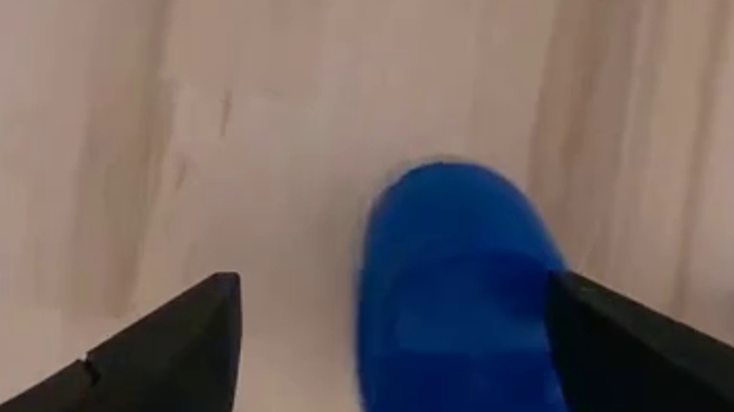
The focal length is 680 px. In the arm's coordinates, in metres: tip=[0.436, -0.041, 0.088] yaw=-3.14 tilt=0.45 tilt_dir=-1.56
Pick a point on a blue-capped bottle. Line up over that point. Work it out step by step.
Blue-capped bottle: pixel (465, 335)
Going straight down, the gripper lands at: (396, 293)
Gap right in the image ≈ 0.012 m
Gap up in the image ≈ -0.007 m
Image right, in the arm's axes = (cos(yaw), sin(yaw)) = (cos(-3.14), sin(-3.14)) = (-1.000, -0.002)
Image up, in the arm's axes = (-sin(yaw), cos(yaw)) = (0.002, -1.000)
Move = gap right · image right + gap up · image up = 0.012 · (-1.000, -0.002) + (-0.007) · (0.002, -1.000) = (-0.012, 0.007) m
New position = tip + move = (0.436, -0.041) + (-0.012, 0.007) = (0.424, -0.034) m
Length of the move = √((-0.012)² + 0.007²) = 0.014 m
Lined up before the move (within 0.02 m)? 0.014 < 0.02, so yes
